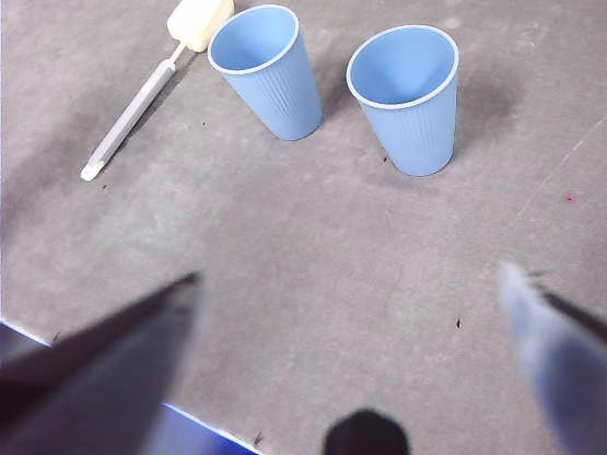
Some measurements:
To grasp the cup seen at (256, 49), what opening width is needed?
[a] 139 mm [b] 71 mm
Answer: [b] 71 mm
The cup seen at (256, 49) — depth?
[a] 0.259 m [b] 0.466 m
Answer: [b] 0.466 m
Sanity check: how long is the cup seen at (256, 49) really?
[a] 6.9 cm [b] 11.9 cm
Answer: [b] 11.9 cm
